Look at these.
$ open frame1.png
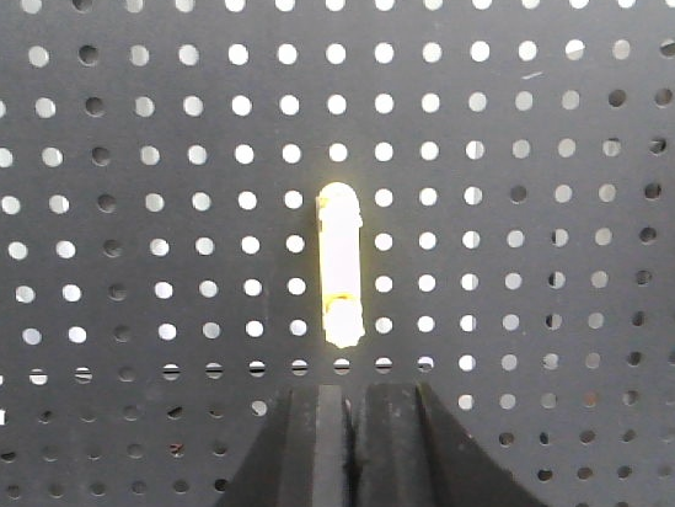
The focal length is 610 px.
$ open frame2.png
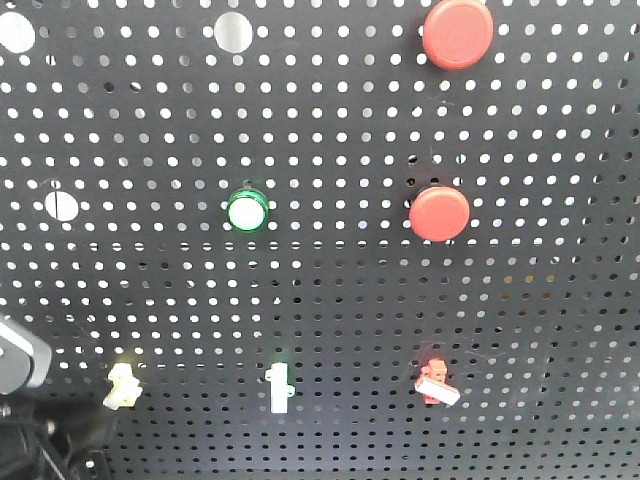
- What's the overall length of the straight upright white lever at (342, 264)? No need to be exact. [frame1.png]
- ~6 cm
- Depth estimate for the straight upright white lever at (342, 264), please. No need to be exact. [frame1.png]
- ~20 cm
